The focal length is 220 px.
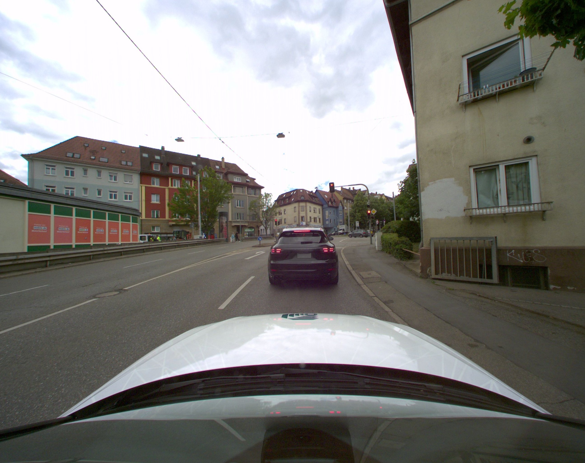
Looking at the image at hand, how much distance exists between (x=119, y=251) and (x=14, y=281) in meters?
6.56

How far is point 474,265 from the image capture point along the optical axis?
559 cm

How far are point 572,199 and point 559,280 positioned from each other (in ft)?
5.81

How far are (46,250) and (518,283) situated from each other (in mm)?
19800

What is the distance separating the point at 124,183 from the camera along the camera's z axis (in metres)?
41.4

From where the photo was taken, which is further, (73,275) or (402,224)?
(402,224)

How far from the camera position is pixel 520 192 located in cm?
531

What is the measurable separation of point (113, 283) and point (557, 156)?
12.1 m

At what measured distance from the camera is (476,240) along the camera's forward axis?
555 centimetres

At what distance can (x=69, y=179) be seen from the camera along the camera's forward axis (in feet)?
121

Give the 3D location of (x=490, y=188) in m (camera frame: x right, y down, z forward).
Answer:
(5.03, -1.06, 5.67)

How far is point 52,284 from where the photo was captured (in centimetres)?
693

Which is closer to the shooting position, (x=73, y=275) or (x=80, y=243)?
(x=73, y=275)

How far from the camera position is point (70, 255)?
1113 centimetres

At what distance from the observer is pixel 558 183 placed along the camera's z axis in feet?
16.0

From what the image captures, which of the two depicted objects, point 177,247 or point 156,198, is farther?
point 156,198

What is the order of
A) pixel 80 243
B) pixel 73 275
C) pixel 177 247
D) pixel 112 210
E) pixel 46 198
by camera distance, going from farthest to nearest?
1. pixel 177 247
2. pixel 112 210
3. pixel 80 243
4. pixel 46 198
5. pixel 73 275

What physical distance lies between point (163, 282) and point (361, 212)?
201ft

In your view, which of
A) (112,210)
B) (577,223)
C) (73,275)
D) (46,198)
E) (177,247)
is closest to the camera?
(577,223)

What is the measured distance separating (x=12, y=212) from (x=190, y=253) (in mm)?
8574

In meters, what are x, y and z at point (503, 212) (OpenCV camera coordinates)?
(4.98, -0.41, 5.27)

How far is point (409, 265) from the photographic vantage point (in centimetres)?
741

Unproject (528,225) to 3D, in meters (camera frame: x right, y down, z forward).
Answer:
(5.44, -0.12, 5.14)
